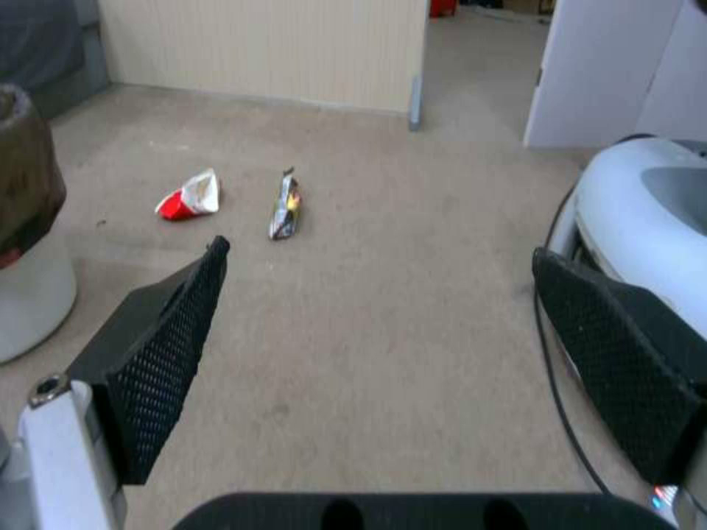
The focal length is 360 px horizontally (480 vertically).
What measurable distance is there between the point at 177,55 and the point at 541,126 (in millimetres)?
1364

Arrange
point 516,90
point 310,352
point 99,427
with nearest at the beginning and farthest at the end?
point 99,427 < point 310,352 < point 516,90

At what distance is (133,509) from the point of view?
1.440 ft

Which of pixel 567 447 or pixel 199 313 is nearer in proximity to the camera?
pixel 199 313

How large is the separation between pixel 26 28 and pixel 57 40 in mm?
104

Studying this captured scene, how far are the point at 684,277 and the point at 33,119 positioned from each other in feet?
2.839

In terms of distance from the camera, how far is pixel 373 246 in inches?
32.08

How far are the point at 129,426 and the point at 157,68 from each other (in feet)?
5.452

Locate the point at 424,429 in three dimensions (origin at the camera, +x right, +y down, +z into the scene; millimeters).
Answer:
(99, 175, 518)

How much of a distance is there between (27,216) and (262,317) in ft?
1.164

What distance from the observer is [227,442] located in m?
0.491

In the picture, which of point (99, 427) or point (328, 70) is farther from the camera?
point (328, 70)

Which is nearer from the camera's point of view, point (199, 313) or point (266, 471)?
point (199, 313)

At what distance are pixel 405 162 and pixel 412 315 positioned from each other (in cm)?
54.8

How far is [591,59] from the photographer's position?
114.6 cm

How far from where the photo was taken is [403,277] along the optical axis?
2.439 feet

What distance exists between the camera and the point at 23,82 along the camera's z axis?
1.060 m

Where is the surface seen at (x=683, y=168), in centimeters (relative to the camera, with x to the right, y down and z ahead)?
(48.6, -11.1, 53.1)

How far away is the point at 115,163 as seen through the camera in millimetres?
1014

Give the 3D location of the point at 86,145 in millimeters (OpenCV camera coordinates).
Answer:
(-814, -278, 1084)

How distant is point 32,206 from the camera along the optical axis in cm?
52.0

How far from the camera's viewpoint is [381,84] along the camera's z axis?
4.506 ft

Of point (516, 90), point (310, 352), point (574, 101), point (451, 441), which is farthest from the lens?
point (516, 90)
